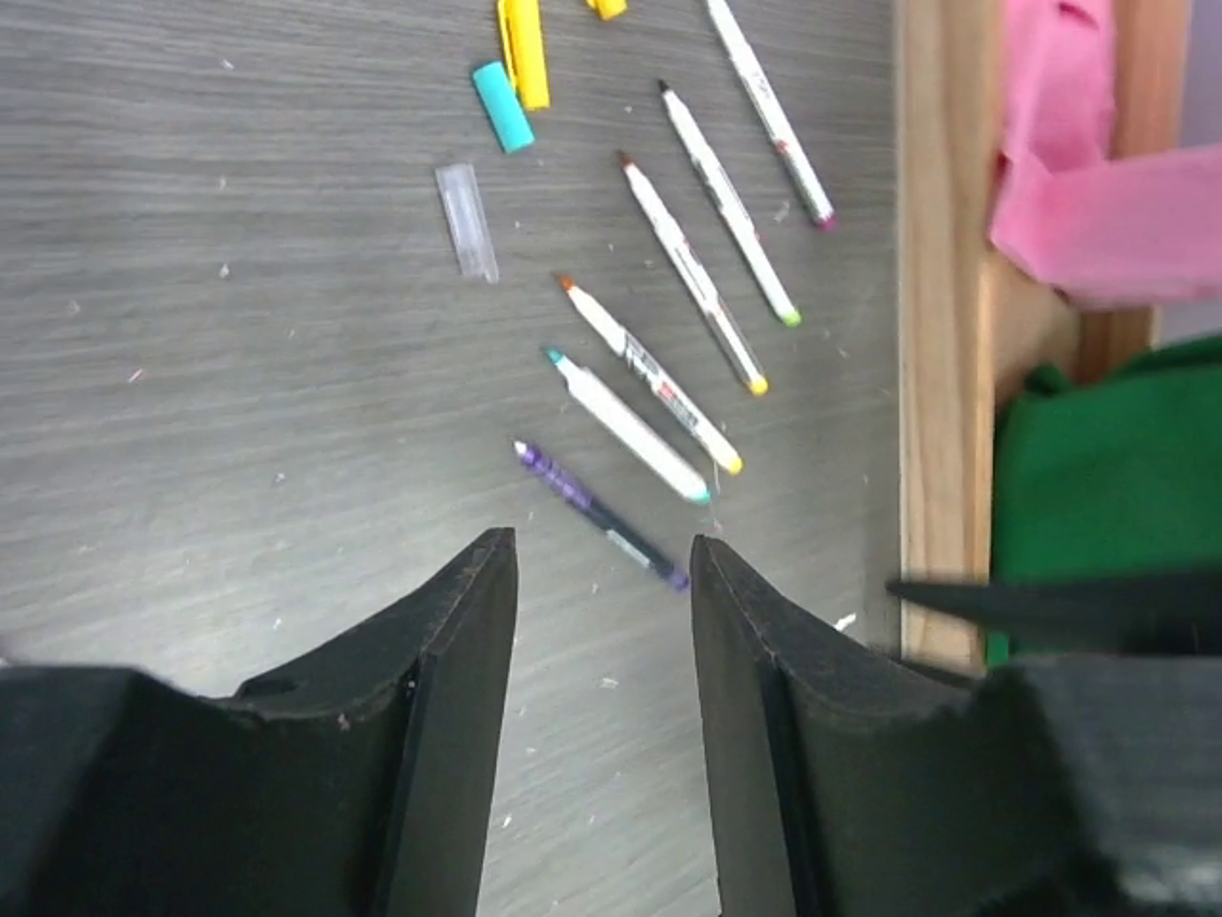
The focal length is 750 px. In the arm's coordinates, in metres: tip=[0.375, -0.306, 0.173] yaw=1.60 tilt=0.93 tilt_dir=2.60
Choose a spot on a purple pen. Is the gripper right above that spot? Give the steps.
Purple pen: at (531, 457)
Spot straight below the gripper: (357, 456)
Offset right in the picture ≈ 0.069 m
Offset up in the picture ≈ -0.005 m
Picture right, in the arm's axes = (cos(yaw), sin(yaw)) = (cos(1.60), sin(1.60)) = (-0.029, 1.000)
Picture up, in the arm's axes = (-sin(yaw), cos(yaw)) = (-1.000, -0.029)
Move = offset right × picture right + offset up × picture up = 0.069 × (-0.029, 1.000) + (-0.005) × (-1.000, -0.029) = (0.003, 0.069) m
Target = tip + move = (0.375, -0.306) + (0.003, 0.069) = (0.378, -0.237) m
Distance to move = √(0.003² + 0.069²) = 0.069 m
Lined up (within 0.02 m)? 0.069 ≥ 0.02, so no
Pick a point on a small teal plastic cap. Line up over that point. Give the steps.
Small teal plastic cap: at (499, 96)
Spot straight below the gripper: (357, 456)
Offset right in the picture ≈ 0.052 m
Offset up in the picture ≈ 0.132 m
Picture right, in the arm's axes = (cos(yaw), sin(yaw)) = (cos(1.60), sin(1.60)) = (-0.029, 1.000)
Picture up, in the arm's axes = (-sin(yaw), cos(yaw)) = (-1.000, -0.029)
Move = offset right × picture right + offset up × picture up = 0.052 × (-0.029, 1.000) + 0.132 × (-1.000, -0.029) = (-0.134, 0.048) m
Target = tip + move = (0.375, -0.306) + (-0.134, 0.048) = (0.241, -0.258) m
Distance to move = √((-0.134)² + 0.048²) = 0.142 m
Lined up before the move (within 0.02 m)? 0.142 ≥ 0.02, so no
